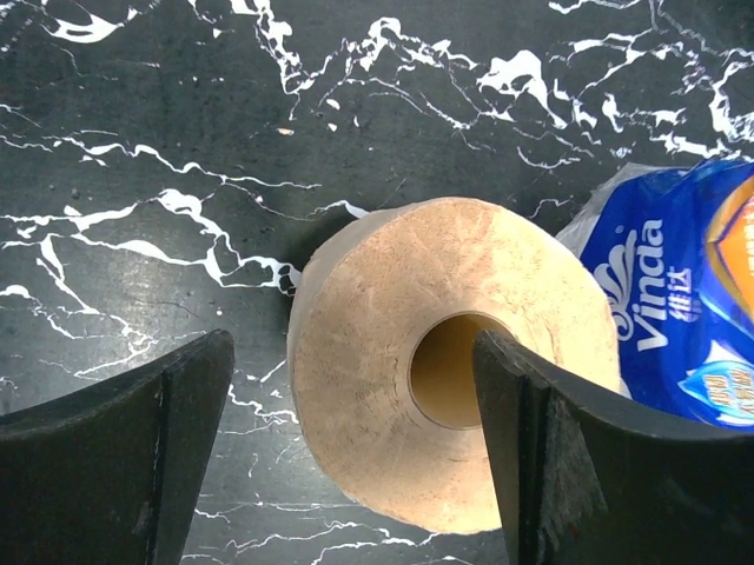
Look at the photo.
Question: Relative to the gripper, is the blue plastic wrapper on the left? (yes/no)
Answer: No.

Question: Is the pointing axis of your fingers within 0.8 cm of the gripped tan roll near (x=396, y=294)? (yes/no)
Answer: No.

Question: Moving forward 8 cm along where it's aimed, does the hand stay short of the blue plastic wrapper? (yes/no)
Answer: No.

Question: How much more forward travel do the fingers need to be level with the gripped tan roll? In cm, please.
Answer: 0.7

